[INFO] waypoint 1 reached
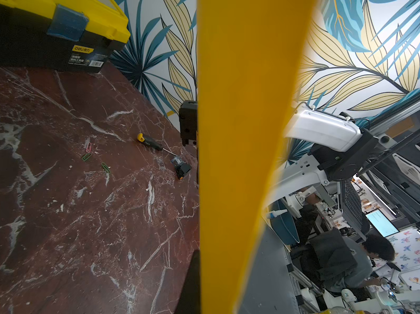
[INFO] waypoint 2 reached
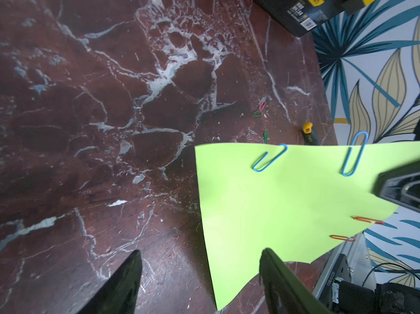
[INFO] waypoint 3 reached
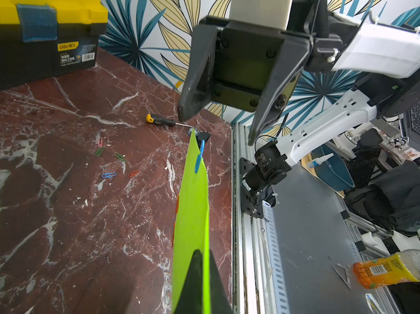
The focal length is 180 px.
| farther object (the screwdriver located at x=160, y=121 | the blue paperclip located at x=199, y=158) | the screwdriver |
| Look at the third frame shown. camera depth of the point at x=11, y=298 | 20.3 centimetres |
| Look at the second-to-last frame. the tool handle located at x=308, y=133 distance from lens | 41.1 centimetres |
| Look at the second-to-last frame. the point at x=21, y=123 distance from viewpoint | 12.3 centimetres |
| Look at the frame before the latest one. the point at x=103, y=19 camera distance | 16.9 centimetres |
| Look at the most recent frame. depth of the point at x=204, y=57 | 13.9 centimetres |
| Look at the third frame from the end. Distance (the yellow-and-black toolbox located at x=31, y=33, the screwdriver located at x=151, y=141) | 31.1 centimetres |
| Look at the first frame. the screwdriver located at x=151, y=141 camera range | 52.0 centimetres |
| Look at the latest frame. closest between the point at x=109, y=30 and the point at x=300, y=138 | the point at x=300, y=138 |
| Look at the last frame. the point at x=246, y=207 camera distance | 48.9 centimetres |
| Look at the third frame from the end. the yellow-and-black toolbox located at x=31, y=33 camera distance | 29.9 centimetres |
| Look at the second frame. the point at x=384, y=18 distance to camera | 47.0 centimetres |
